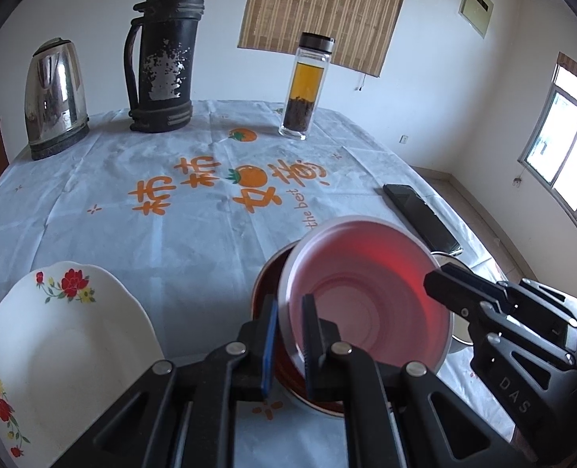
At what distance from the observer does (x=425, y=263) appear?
146mm

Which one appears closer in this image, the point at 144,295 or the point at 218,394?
the point at 218,394

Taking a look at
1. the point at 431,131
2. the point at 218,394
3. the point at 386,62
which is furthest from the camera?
the point at 431,131

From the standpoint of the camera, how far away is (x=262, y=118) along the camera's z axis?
512mm

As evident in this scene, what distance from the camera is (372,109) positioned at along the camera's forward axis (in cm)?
187.2

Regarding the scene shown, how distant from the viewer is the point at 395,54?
4.912ft

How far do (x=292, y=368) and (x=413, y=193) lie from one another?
383 millimetres

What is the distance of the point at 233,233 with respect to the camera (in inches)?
9.58

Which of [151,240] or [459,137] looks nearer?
[151,240]

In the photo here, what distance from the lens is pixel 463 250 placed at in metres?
0.317

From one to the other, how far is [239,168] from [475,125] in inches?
133.85

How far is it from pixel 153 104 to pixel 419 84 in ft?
7.796

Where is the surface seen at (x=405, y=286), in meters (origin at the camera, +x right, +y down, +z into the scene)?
(0.085, 0.038, 0.158)

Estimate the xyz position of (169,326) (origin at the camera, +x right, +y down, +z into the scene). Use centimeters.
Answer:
(-9.2, 7.1, 16.0)

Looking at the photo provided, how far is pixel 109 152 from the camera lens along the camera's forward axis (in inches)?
12.24

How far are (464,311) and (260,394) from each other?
0.114 metres

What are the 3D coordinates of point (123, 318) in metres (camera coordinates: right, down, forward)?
(-0.105, 0.053, 0.120)

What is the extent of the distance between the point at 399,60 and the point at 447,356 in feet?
7.502

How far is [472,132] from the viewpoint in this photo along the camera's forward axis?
2.296 metres

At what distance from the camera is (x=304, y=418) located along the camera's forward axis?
5.21 inches

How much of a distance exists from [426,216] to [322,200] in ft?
0.600

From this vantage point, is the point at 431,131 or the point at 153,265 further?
the point at 431,131

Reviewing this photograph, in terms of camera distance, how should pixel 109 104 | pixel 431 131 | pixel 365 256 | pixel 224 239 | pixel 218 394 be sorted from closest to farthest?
pixel 218 394 → pixel 365 256 → pixel 224 239 → pixel 109 104 → pixel 431 131
